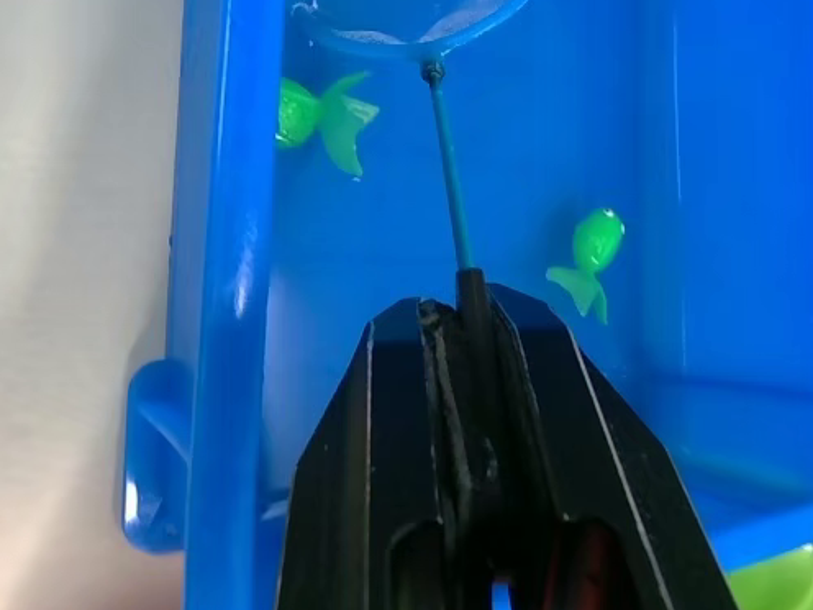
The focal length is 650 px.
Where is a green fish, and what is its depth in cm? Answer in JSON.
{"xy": [600, 232], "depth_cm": 22.1}
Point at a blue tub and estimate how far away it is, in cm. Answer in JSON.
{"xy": [676, 48], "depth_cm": 24.2}
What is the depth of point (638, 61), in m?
0.245
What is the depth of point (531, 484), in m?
0.061
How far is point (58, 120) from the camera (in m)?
0.161
